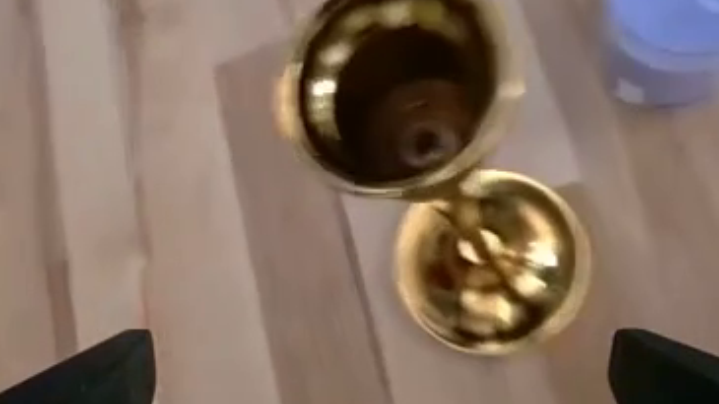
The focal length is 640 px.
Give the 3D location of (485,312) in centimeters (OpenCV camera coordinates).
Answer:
(4.5, 4.0, 23.0)

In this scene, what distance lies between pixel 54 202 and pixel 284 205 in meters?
0.120

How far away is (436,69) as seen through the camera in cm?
10.2

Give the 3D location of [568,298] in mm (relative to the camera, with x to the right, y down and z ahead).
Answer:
(73, 34, 225)

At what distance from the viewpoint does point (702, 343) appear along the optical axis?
0.215 m

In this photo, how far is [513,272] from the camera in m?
0.229

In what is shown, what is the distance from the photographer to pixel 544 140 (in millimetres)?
245

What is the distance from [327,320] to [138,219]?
0.332 ft

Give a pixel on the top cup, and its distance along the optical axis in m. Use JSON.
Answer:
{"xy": [394, 79], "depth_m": 0.104}

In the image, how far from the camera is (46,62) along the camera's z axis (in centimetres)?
32.1

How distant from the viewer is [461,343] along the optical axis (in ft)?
0.761

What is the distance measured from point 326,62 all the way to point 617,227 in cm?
16.6

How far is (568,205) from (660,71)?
0.178 feet

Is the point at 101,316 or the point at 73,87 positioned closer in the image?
the point at 101,316

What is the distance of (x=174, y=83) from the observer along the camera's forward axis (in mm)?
296

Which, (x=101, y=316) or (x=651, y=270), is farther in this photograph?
(x=101, y=316)

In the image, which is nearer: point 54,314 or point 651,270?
point 651,270

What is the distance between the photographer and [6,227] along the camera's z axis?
30.4cm
